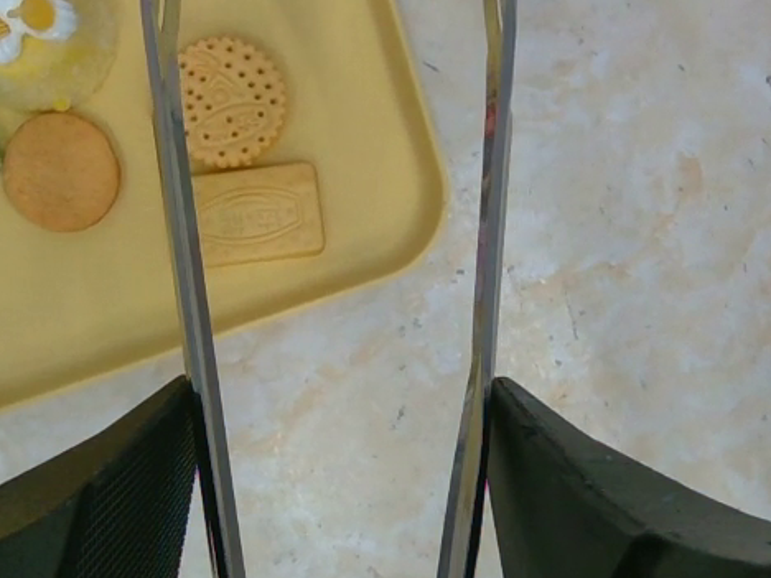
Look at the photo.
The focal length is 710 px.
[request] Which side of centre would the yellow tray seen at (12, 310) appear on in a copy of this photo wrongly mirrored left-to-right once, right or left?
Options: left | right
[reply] right
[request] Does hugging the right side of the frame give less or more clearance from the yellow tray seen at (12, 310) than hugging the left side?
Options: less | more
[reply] more
